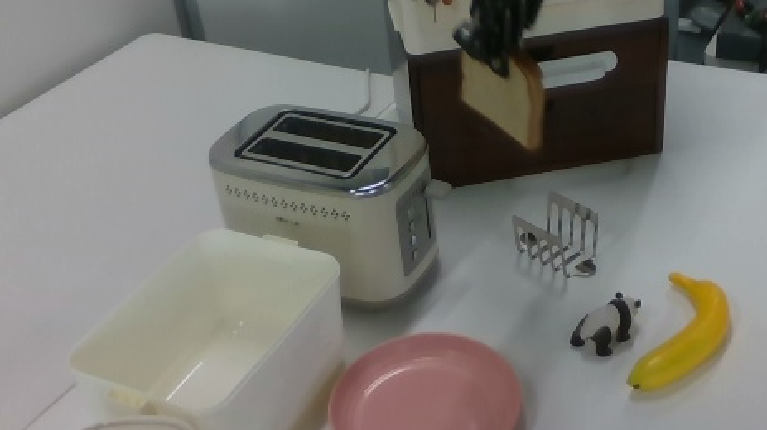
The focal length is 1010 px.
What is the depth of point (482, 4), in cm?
99.4
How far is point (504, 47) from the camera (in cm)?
105.5
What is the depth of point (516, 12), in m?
1.042
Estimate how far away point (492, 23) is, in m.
1.017
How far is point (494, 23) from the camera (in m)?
1.019
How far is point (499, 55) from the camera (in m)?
1.066
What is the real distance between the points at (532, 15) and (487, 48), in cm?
7.5
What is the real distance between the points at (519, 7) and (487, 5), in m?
0.050
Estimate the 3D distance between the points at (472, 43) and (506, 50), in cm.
6.5
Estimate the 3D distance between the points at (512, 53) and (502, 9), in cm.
8.6
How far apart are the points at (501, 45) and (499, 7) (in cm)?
5.1
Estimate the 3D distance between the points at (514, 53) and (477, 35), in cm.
9.1
